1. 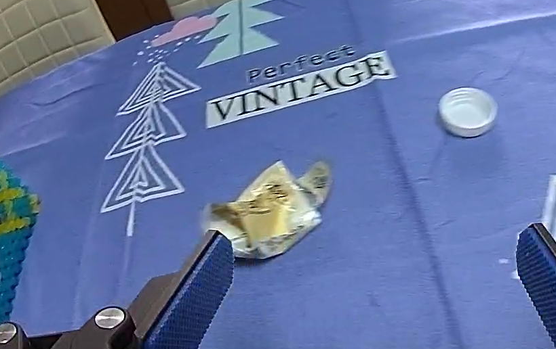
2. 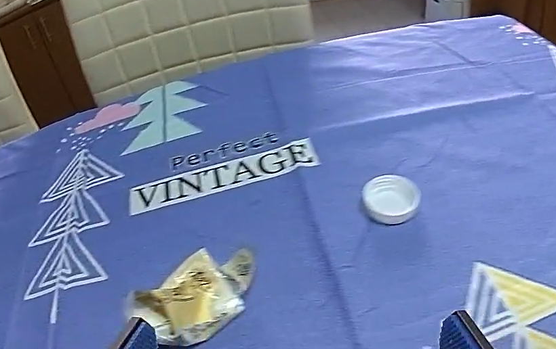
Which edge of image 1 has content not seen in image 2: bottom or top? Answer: Bottom
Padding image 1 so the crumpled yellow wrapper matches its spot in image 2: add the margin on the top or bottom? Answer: Top
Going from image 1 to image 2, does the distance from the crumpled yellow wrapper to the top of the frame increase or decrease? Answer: Increase
